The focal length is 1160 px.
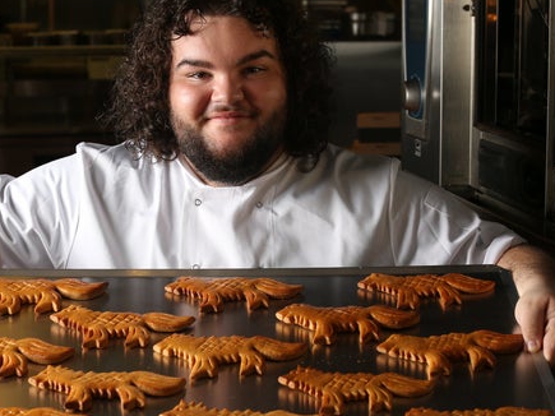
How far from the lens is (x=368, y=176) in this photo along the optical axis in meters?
2.25

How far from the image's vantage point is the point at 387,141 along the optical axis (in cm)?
563

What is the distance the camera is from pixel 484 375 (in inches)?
60.5

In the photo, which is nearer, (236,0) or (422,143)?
(236,0)

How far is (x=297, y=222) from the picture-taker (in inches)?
86.4

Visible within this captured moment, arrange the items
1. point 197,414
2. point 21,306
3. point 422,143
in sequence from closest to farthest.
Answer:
1. point 197,414
2. point 21,306
3. point 422,143

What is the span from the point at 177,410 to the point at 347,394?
211 millimetres

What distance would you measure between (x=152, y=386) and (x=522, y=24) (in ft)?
4.61

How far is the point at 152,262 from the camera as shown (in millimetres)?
2162

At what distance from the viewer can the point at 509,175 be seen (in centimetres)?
254

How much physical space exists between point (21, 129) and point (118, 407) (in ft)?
15.1

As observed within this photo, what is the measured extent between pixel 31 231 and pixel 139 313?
54 centimetres

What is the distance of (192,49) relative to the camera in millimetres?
2114

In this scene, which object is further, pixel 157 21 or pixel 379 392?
pixel 157 21

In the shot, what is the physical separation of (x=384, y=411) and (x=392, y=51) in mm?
4459

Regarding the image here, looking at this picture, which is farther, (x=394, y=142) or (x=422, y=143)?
(x=394, y=142)

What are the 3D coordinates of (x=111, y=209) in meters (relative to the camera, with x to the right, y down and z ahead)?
(-0.32, 0.00, 2.20)

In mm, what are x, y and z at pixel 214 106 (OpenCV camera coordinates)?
(-114, -184, 2109)

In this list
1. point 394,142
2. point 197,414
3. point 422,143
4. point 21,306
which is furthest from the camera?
point 394,142

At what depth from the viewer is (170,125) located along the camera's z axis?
2261 mm

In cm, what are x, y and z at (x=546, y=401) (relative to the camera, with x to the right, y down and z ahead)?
(33, 24, 144)

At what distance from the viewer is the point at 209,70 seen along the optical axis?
2.11 meters

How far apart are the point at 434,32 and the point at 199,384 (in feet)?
4.99
